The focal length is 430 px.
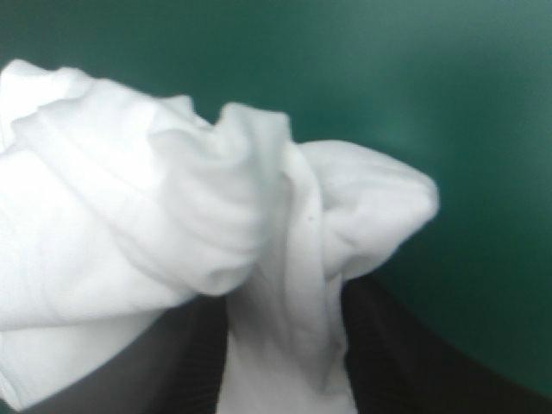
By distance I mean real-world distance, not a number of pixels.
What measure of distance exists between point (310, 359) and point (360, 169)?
0.047m

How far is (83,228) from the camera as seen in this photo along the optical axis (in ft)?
0.306

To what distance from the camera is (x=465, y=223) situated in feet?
0.348

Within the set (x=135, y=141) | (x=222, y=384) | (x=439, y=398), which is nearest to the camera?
(x=439, y=398)

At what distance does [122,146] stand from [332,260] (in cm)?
5.0

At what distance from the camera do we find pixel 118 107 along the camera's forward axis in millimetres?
92

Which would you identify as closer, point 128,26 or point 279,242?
point 279,242

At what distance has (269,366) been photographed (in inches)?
4.34

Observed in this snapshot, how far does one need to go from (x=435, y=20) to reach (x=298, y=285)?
0.068 metres

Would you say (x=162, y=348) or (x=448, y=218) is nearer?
(x=162, y=348)

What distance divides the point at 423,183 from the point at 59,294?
8.2cm

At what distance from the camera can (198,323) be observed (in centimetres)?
9.0

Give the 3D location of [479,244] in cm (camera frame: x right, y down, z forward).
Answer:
(5.1, 1.4, 10.6)

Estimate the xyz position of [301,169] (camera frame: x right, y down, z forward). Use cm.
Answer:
(0.6, -0.4, 8.9)

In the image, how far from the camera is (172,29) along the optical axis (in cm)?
12.6

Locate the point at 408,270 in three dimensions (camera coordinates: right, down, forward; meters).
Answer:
(0.036, 0.022, 0.115)

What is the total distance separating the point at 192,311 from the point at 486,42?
0.088 meters

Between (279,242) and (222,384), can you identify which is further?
(222,384)

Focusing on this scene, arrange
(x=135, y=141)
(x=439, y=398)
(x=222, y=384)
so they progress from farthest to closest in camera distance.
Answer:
(x=222, y=384)
(x=135, y=141)
(x=439, y=398)

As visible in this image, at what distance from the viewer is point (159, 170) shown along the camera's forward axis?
3.38 inches

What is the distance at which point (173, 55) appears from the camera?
0.128 metres

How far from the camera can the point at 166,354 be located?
7.7 centimetres
